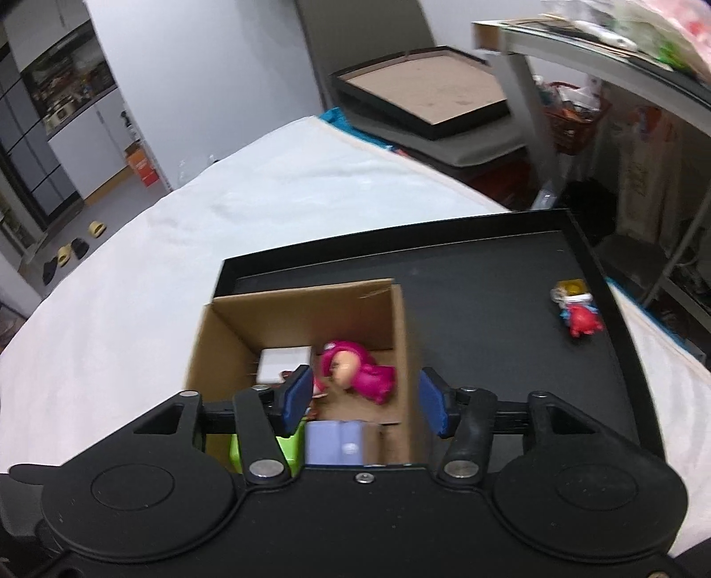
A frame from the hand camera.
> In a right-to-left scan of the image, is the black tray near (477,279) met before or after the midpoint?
before
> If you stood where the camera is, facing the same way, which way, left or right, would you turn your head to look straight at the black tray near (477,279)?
right
